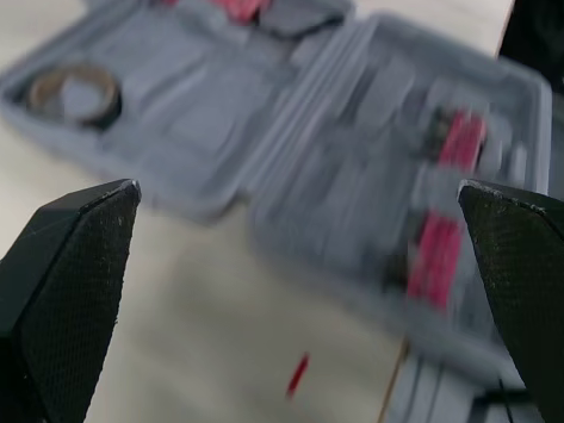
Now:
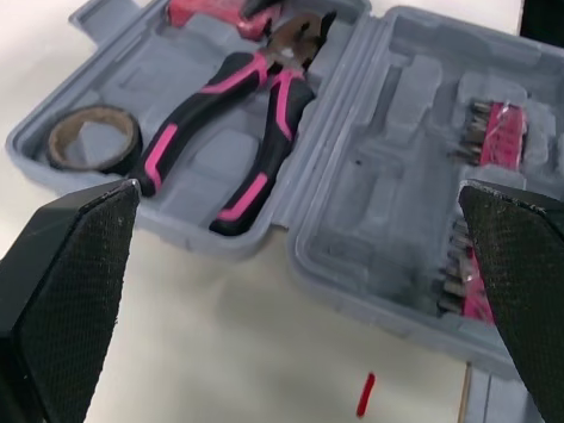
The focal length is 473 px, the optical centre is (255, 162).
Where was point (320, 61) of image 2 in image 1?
[301, 52]
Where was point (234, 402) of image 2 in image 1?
[181, 351]
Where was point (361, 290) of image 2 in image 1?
[313, 260]
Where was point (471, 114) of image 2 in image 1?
[436, 119]
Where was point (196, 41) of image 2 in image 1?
[185, 18]
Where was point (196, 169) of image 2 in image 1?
[170, 136]
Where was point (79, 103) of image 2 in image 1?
[64, 60]
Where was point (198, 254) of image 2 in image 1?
[163, 214]
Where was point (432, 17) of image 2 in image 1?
[411, 26]
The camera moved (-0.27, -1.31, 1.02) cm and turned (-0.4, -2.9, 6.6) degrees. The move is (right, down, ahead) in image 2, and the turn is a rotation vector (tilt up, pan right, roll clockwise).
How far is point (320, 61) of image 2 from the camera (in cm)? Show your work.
Match in image 1: (301, 52)
Lens distortion: small
Corrected for the turn = (301, 52) rotated by (0.4, 2.9, -6.6) degrees = (312, 42)
Parallax in y = 42 - 61 = -19 px
Pixels from centre = 42 - 162 = -120 px
Depth = (focal length * move down - pixels from centre * move ahead) / parallax = (473 * (-1.31) - (-120) * 1.02) / (-19) = (-619.63 - (-122.4)) / (-19) = -497.23 / (-19) = 26.2 cm
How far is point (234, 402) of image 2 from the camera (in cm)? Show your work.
Match in image 1: (181, 351)
Lens distortion: small
Corrected for the turn = (181, 351) rotated by (0.4, 2.9, -6.6) degrees = (227, 352)
Parallax in y = 352 - 402 = -50 px
Pixels from centre = 352 - 162 = 190 px
Depth = (focal length * move down - pixels from centre * move ahead) / parallax = (473 * (-1.31) - 190 * 1.02) / (-50) = (-619.63 - 193.8) / (-50) = -813.43 / (-50) = 16.3 cm
